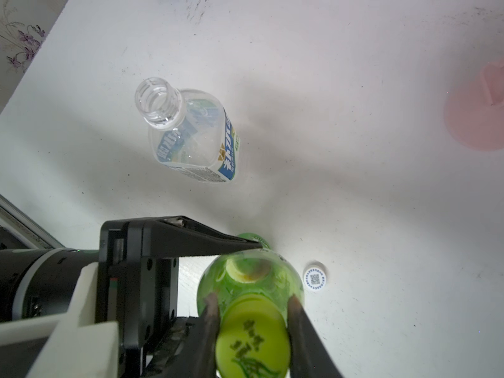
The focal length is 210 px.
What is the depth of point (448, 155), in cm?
28.7
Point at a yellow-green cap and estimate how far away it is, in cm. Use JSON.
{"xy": [253, 345], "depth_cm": 7.4}
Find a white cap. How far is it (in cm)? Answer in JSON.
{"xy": [314, 274], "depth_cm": 29.0}
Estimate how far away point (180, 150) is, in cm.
17.5
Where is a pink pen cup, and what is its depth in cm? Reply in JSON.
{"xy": [497, 111], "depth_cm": 24.2}
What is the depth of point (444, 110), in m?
0.296
